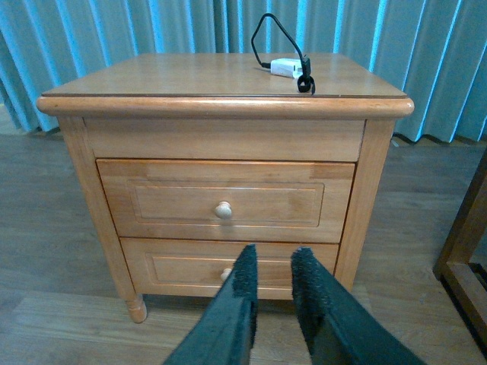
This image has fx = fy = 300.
What's the approach distance from the fingertips to the drawer at pixel x=226, y=199?
Approx. 31.4 cm
Give the straight-line distance between the charger at pixel x=287, y=68 and the tool tip.
Approx. 42.6 cm
Compute the lateral displacement of the drawer at pixel x=226, y=199 from the center of the fingertips.
Left 3.6 cm
